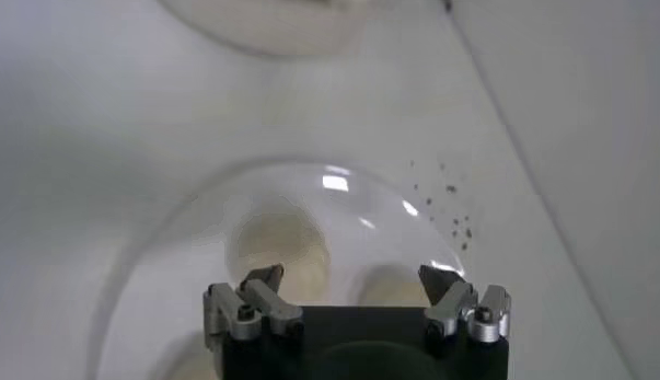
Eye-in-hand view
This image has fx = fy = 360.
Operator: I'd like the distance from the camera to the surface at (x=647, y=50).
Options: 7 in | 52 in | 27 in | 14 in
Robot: 14 in
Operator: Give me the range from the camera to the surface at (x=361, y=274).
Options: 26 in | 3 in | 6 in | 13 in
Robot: 13 in
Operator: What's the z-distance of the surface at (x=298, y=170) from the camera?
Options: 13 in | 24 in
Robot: 13 in
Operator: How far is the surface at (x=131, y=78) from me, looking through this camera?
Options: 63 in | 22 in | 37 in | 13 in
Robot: 13 in
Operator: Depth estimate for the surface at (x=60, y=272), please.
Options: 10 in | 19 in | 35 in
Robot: 10 in
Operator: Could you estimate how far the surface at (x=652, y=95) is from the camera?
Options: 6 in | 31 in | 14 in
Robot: 14 in
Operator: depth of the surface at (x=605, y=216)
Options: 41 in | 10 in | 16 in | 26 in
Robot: 16 in
